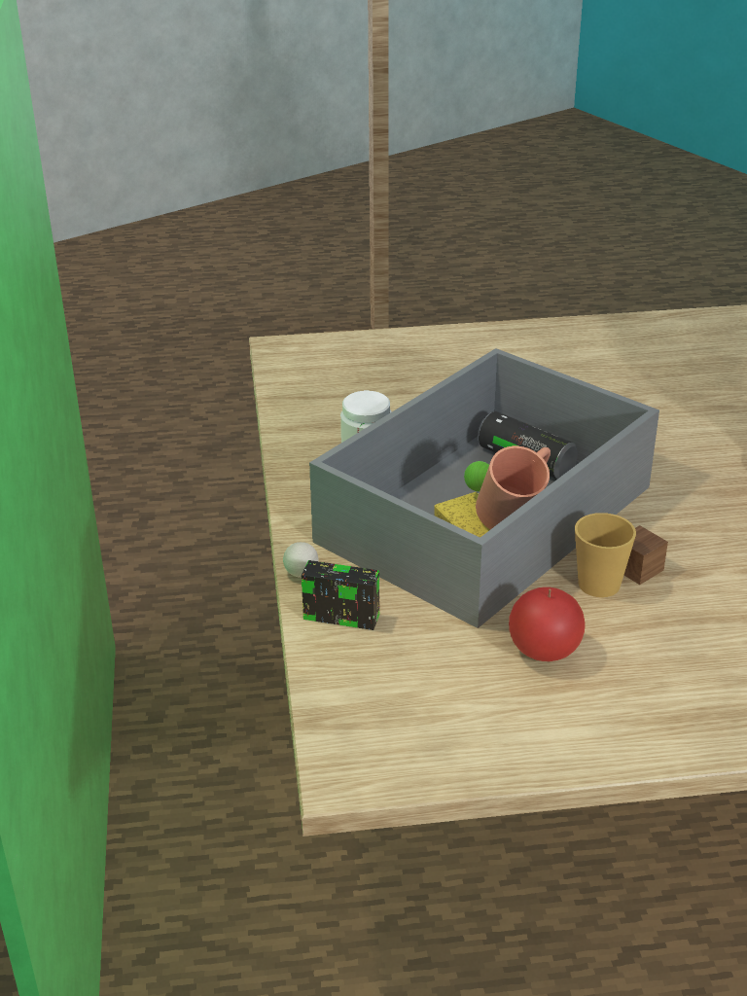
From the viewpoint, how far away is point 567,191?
4305 mm

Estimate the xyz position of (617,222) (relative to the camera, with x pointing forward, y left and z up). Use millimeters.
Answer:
(4094, -750, 849)

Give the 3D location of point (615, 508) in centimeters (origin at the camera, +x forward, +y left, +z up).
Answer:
(171.4, -31.1, -1.3)

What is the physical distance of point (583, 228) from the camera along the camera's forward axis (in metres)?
4.059

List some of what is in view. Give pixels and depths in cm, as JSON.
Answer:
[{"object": "mug", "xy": [515, 478], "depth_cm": 165.5}, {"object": "cube", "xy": [646, 556], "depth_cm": 158.2}]

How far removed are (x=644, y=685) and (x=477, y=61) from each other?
11.798ft

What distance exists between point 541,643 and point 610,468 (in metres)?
0.308

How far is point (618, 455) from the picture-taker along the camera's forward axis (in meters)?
1.661

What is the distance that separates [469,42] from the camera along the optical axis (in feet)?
14.950

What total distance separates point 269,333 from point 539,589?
7.044ft

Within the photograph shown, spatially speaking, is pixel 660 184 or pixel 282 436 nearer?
pixel 282 436

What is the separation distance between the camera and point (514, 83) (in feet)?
15.615

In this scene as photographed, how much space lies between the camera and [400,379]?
201.8cm

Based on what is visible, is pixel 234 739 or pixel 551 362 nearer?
pixel 551 362

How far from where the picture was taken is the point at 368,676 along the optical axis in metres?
1.472

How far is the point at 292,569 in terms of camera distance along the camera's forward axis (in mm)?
1598

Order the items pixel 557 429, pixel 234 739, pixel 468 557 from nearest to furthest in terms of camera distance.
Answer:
pixel 468 557 → pixel 557 429 → pixel 234 739

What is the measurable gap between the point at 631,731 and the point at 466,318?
2.287m
